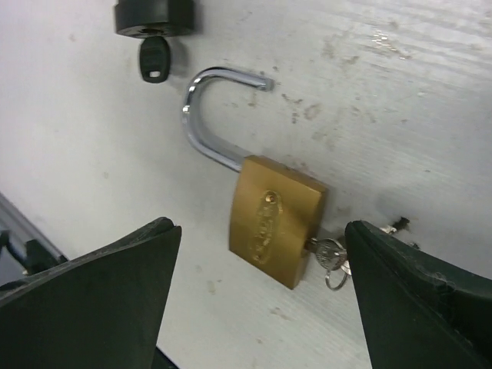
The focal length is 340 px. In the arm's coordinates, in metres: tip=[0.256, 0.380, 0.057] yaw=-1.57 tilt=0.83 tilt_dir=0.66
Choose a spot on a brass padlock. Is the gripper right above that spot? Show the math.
Brass padlock: at (277, 209)
Going straight down, the gripper lands at: (299, 204)
Gap right in the picture ~ -0.014 m
Gap up in the picture ~ -0.006 m
Picture right, in the arm's axes = (cos(yaw), sin(yaw)) = (cos(-1.57), sin(-1.57)) = (0.001, -1.000)
Picture up, in the arm's axes = (-sin(yaw), cos(yaw)) = (1.000, 0.001)
Move = gap right * picture right + gap up * picture up = -0.014 * (0.001, -1.000) + (-0.006) * (1.000, 0.001) = (-0.006, 0.014) m
New position = tip + move = (0.256, 0.380) + (-0.006, 0.014) = (0.250, 0.394) m
Distance to move = sqrt((-0.006)**2 + 0.014**2) = 0.015 m
Lined up (within 0.02 m)? 0.015 < 0.02, so yes
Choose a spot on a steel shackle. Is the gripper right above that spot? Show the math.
Steel shackle: at (201, 137)
Going straight down, the gripper lands at: (299, 204)
Gap right in the picture ~ -0.083 m
Gap up in the picture ~ 0.028 m
Picture right, in the arm's axes = (cos(yaw), sin(yaw)) = (cos(-1.57), sin(-1.57)) = (0.001, -1.000)
Picture up, in the arm's axes = (-sin(yaw), cos(yaw)) = (1.000, 0.001)
Move = gap right * picture right + gap up * picture up = -0.083 * (0.001, -1.000) + 0.028 * (1.000, 0.001) = (0.028, 0.083) m
New position = tip + move = (0.256, 0.380) + (0.028, 0.083) = (0.284, 0.463) m
Distance to move = sqrt(0.028**2 + 0.083**2) = 0.088 m
Lined up (within 0.02 m)? 0.088 >= 0.02, so no
